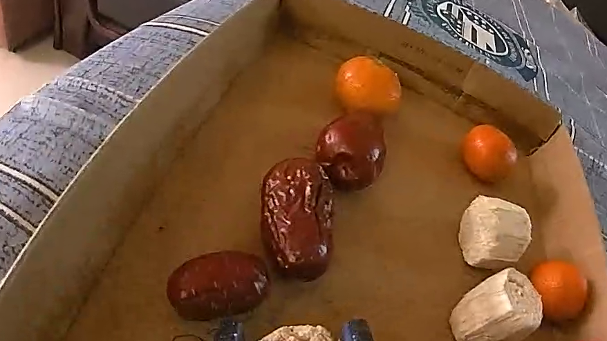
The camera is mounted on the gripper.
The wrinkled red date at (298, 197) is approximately 1.0 inches in width.
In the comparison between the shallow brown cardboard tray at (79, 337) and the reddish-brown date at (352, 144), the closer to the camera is the shallow brown cardboard tray.
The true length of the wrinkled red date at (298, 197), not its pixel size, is 1.6 inches.
